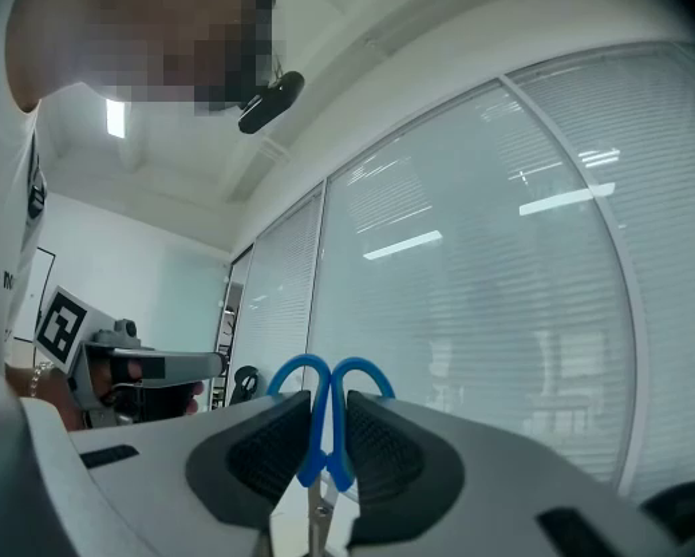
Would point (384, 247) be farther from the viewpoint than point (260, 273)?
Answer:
no
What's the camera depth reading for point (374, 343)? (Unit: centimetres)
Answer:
66.2
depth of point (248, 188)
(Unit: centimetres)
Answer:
257.3
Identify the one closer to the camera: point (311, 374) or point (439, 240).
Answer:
point (439, 240)
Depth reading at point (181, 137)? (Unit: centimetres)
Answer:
165.5
